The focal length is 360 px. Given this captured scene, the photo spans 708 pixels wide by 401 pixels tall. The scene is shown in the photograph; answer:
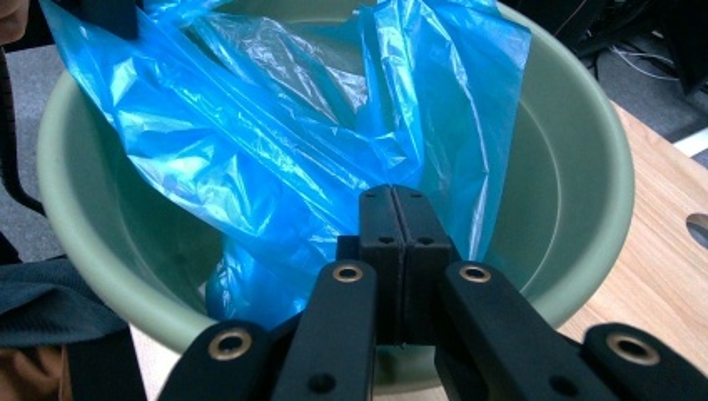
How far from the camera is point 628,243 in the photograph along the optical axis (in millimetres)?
352

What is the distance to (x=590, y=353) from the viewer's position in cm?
5.4

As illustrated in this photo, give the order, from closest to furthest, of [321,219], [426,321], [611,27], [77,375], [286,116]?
[426,321], [321,219], [286,116], [77,375], [611,27]

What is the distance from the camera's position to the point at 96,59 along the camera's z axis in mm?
140

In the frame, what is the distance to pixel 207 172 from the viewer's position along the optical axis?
11.7 centimetres

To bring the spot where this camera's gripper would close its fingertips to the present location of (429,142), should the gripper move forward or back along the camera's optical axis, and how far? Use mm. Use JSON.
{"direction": "forward", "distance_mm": 25}

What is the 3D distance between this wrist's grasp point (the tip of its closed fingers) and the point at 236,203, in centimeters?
4.6

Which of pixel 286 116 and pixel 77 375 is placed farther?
pixel 77 375

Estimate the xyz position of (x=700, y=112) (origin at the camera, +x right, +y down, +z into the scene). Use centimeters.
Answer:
(141.7, -35.6, 147.5)

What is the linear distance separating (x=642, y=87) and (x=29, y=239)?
2265mm

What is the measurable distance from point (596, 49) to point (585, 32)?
0.582 feet

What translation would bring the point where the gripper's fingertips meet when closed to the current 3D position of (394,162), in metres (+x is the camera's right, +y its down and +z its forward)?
(0.006, -0.020, 0.016)

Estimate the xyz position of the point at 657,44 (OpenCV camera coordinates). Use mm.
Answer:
(1442, -739, 1713)

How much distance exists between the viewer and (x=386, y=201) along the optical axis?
0.320 feet

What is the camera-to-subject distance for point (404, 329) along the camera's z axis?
3.14 inches

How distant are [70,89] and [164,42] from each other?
4.0 cm

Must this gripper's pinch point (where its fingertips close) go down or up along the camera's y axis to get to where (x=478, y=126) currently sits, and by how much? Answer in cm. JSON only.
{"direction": "up", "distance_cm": 3.3}

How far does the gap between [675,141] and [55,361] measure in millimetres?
1855

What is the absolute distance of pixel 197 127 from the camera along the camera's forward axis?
0.126 m

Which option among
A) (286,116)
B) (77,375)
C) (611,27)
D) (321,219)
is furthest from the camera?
(611,27)

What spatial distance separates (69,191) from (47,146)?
0.99 inches

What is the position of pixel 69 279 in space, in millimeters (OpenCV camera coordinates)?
(-249, 70, 316)

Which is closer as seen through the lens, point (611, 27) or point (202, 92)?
point (202, 92)

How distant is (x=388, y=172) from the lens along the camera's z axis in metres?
0.127

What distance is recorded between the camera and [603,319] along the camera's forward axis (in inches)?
11.98

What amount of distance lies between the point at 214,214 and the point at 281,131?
3.7 centimetres

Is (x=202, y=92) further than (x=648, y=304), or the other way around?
(x=648, y=304)
